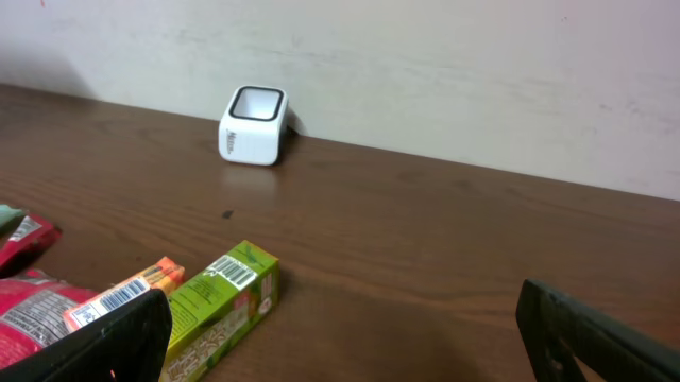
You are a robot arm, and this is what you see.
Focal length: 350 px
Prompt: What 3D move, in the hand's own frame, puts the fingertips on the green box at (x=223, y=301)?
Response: The gripper should go 7.5 cm left, 9.0 cm down and 10.3 cm forward.

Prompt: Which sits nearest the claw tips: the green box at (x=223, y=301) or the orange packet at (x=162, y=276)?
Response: Pretty sure it's the green box.

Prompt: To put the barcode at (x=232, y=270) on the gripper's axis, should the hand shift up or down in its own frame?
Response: In the gripper's frame, pointing straight at the barcode at (x=232, y=270) requires the gripper to move down.

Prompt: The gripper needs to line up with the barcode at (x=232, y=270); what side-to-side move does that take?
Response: It's 7.7 cm left.

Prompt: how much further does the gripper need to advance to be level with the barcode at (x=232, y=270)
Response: 13.1 cm from the fingertips.

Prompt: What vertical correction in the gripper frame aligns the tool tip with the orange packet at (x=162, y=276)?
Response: Move the gripper 8.5 cm down.

